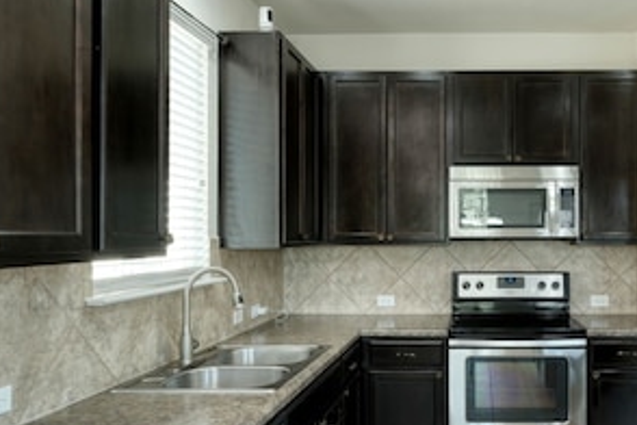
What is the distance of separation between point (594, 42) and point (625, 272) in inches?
62.8

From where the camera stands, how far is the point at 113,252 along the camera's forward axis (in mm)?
1718

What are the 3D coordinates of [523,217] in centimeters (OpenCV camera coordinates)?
(128, 3, 353)

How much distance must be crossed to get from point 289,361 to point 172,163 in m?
1.04

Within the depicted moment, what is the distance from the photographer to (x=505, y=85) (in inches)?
143

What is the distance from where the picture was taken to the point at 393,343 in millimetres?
3442

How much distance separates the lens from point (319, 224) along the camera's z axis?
3.82 m

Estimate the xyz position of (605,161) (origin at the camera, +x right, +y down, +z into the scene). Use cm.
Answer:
(179, -32, 343)

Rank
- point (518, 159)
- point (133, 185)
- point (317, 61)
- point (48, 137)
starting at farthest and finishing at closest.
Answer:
1. point (317, 61)
2. point (518, 159)
3. point (133, 185)
4. point (48, 137)

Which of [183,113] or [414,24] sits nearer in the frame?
[183,113]

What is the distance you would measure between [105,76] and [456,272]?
8.83 feet

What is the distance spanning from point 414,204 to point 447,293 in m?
0.69

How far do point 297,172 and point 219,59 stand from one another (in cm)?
68

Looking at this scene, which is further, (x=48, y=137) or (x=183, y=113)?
(x=183, y=113)

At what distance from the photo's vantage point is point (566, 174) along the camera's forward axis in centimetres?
348

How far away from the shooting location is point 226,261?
3.32 meters

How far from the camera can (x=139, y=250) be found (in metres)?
1.83

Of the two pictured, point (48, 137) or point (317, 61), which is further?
point (317, 61)

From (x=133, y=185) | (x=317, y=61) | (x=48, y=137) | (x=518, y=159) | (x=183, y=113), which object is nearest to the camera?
(x=48, y=137)

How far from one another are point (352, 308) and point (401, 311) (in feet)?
1.11

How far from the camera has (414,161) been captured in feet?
12.4

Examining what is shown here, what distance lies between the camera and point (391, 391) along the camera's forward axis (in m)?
3.43

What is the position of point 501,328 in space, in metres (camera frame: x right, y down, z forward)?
(1.11, 0.70, 3.44)
